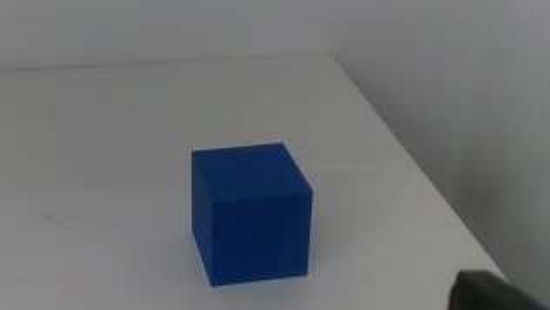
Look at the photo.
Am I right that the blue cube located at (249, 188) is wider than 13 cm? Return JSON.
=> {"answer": false}
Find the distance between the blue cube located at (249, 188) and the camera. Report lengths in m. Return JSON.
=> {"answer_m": 0.385}
